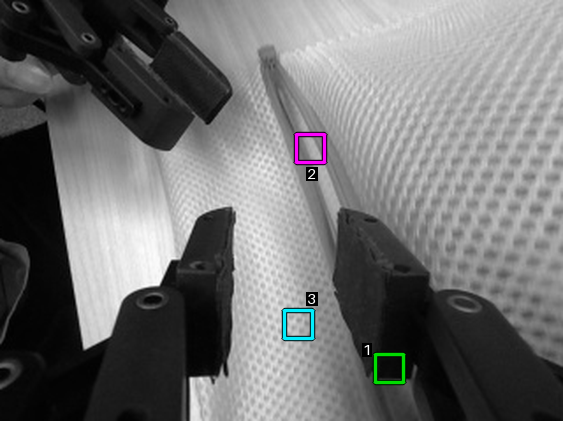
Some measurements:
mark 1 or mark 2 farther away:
Mark 2.
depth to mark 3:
0.18m.
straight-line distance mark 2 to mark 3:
0.09m.
